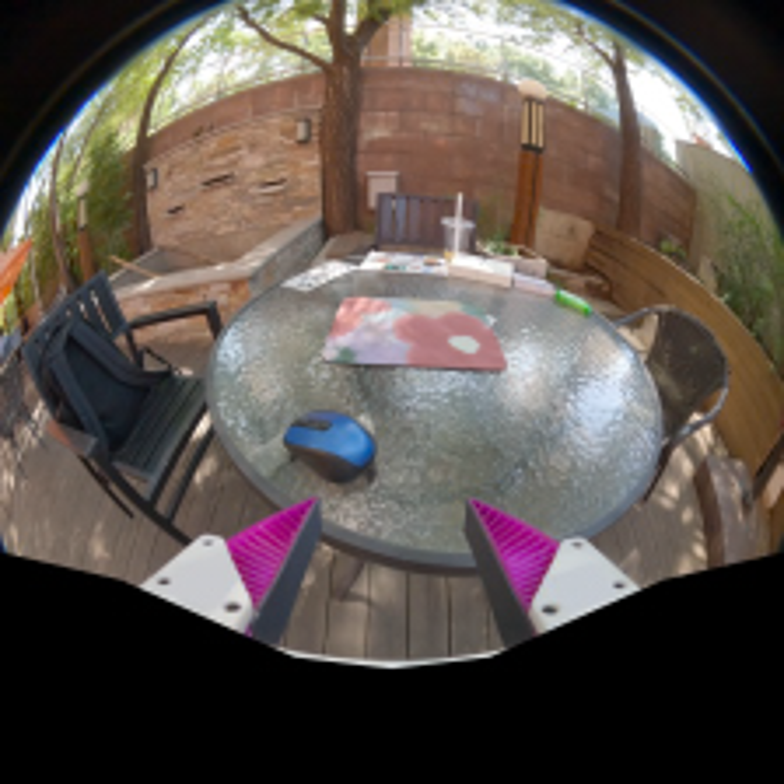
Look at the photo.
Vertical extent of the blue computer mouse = 3 cm
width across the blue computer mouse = 5 cm
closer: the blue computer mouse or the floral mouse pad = the blue computer mouse
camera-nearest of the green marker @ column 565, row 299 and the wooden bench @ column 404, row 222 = the green marker
